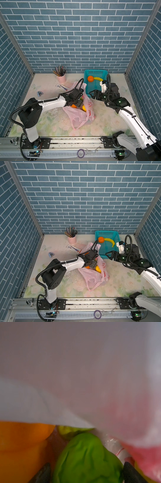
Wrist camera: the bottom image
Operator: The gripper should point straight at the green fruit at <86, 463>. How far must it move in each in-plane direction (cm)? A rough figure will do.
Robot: right by 0 centimeters; up by 1 centimeter
